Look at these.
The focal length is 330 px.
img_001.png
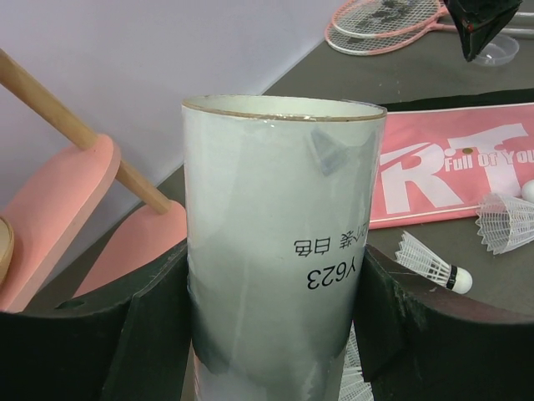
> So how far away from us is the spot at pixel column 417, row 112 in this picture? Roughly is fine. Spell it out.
forty-eight centimetres
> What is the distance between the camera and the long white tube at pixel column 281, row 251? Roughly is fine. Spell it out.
eight centimetres
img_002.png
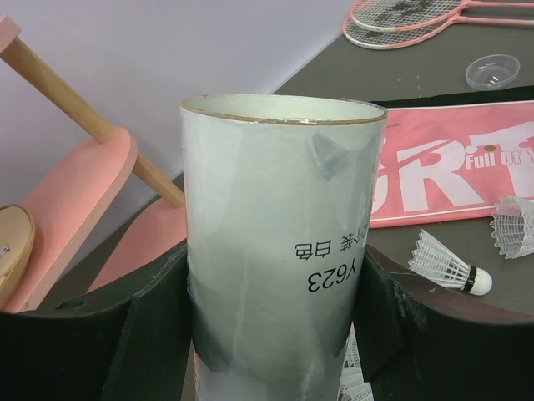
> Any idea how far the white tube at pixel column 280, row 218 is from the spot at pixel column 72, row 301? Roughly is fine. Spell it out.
five centimetres
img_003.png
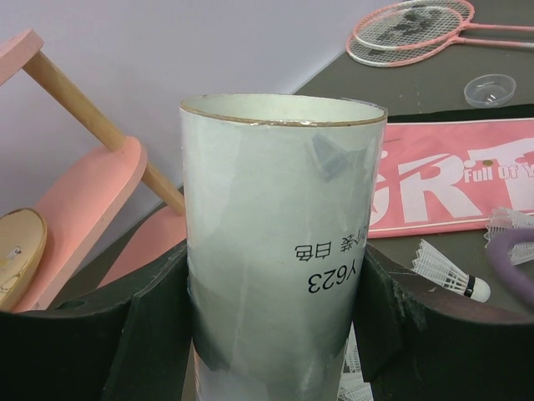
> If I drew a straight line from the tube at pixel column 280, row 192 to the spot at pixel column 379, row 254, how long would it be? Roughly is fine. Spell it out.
six centimetres
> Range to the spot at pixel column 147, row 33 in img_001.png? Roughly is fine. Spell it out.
fifty-seven centimetres
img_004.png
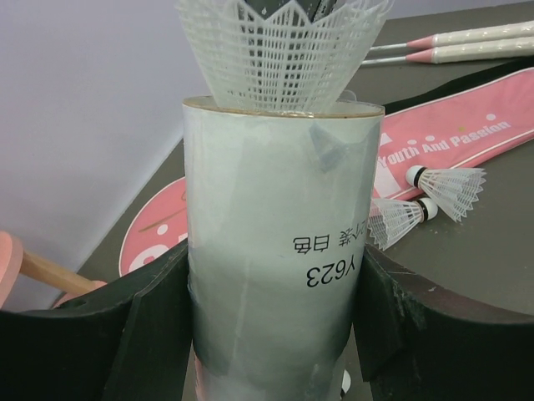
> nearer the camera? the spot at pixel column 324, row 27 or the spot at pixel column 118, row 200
the spot at pixel column 324, row 27
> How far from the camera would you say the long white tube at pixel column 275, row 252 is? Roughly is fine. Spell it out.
eight centimetres
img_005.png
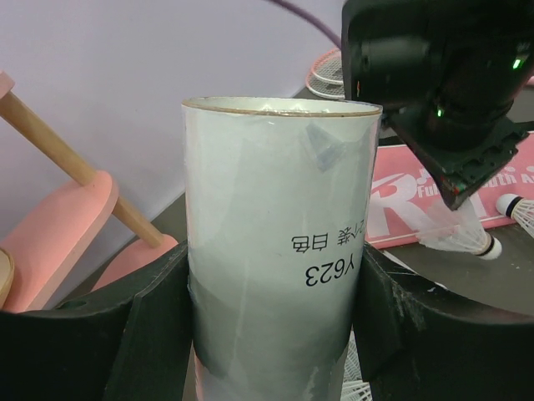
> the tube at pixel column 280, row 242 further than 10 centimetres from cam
no
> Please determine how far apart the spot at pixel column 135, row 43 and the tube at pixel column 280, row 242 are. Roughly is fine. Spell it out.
sixty-four centimetres
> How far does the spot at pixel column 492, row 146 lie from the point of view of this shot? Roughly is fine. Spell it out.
twenty-six centimetres
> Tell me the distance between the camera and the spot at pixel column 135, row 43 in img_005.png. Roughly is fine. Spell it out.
fifty-nine centimetres
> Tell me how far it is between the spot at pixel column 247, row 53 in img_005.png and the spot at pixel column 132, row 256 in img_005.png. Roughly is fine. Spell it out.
forty-nine centimetres
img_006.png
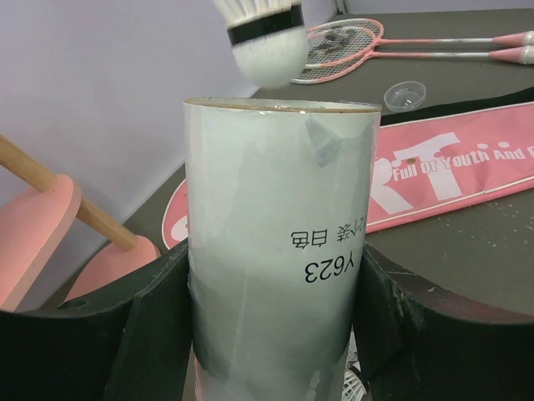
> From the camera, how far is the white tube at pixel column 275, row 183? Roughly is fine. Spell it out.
eight centimetres
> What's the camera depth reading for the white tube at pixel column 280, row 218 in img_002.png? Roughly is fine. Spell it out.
eight centimetres
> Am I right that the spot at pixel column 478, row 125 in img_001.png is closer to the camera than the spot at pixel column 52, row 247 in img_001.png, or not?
no
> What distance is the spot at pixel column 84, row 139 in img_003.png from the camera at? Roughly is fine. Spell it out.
fifty-nine centimetres
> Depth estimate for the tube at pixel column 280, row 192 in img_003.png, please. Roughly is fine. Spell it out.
eight centimetres
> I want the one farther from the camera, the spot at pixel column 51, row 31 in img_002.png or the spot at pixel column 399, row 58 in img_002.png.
the spot at pixel column 399, row 58 in img_002.png
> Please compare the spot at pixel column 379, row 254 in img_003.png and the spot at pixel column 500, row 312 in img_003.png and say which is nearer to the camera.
the spot at pixel column 500, row 312 in img_003.png
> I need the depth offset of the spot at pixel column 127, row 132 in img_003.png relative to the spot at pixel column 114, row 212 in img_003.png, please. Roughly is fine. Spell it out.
twenty-three centimetres
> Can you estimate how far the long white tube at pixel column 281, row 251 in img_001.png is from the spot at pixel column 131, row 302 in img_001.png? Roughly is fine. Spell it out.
four centimetres
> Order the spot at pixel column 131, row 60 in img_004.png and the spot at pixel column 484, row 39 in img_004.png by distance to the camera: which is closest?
the spot at pixel column 484, row 39 in img_004.png
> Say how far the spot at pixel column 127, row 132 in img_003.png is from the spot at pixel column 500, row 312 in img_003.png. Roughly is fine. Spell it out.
sixty-six centimetres
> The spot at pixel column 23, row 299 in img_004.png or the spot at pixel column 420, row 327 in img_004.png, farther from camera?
the spot at pixel column 23, row 299 in img_004.png
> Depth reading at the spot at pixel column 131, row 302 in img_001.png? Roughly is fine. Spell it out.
eight centimetres
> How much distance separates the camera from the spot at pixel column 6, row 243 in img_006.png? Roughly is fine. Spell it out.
forty centimetres
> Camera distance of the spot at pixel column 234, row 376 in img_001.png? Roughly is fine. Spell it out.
ten centimetres
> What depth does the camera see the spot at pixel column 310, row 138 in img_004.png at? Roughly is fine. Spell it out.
seven centimetres
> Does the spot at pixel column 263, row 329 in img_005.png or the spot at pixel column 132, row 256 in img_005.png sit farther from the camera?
the spot at pixel column 132, row 256 in img_005.png
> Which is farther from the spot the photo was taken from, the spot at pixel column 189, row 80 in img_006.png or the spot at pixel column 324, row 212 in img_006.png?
the spot at pixel column 189, row 80 in img_006.png
